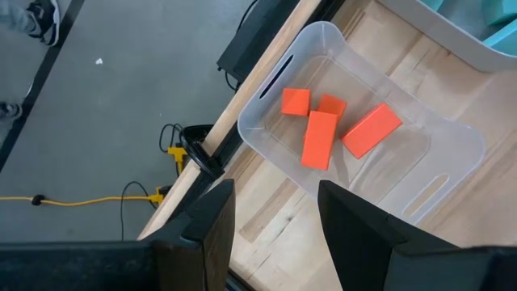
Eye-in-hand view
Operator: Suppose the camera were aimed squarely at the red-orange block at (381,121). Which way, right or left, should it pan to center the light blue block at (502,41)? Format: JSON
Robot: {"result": "right"}
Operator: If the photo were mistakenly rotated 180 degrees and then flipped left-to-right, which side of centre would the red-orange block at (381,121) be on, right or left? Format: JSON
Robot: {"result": "right"}
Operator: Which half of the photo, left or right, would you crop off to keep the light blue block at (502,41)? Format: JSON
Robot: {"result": "left"}
